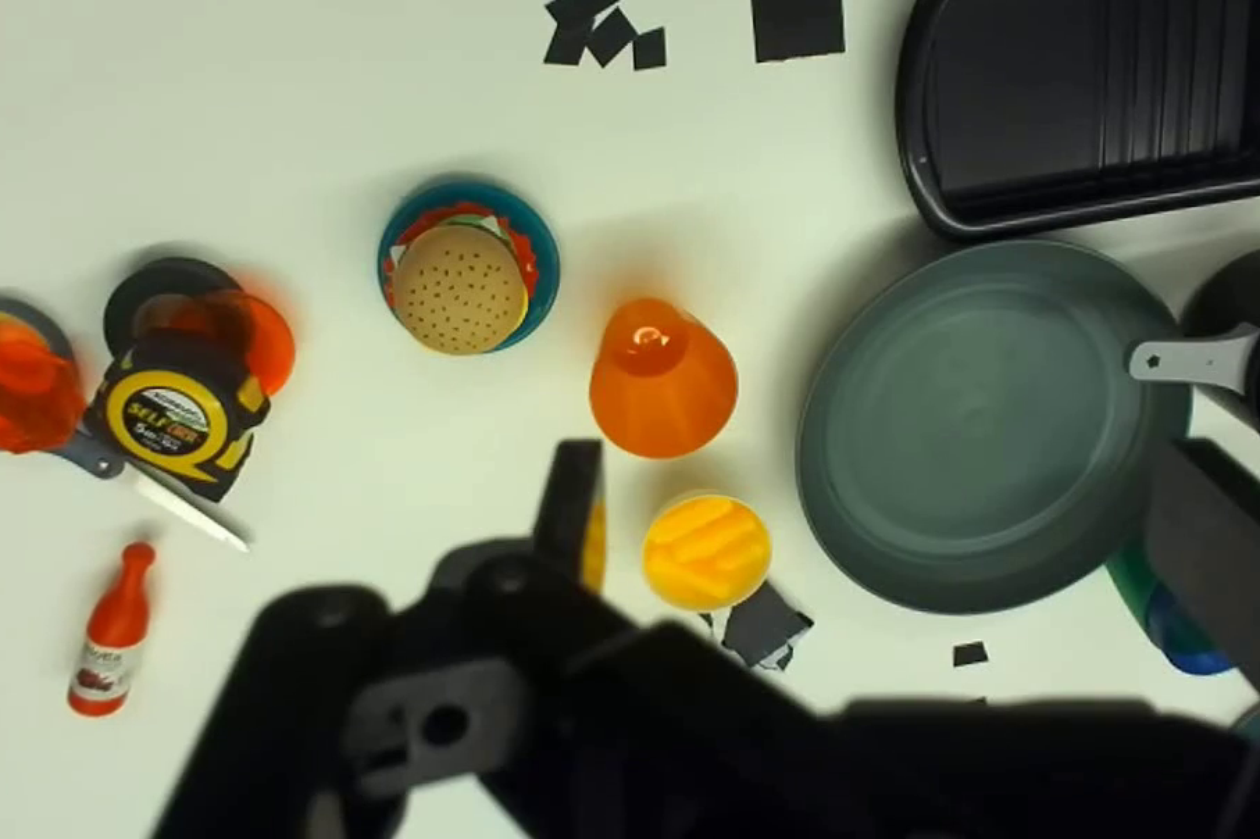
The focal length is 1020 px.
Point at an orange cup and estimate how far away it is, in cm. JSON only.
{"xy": [666, 379], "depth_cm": 57.5}
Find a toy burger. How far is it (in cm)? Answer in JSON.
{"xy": [463, 285], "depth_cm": 51.5}
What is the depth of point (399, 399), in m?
0.595
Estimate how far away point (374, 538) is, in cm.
62.6
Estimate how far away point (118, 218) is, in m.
0.539
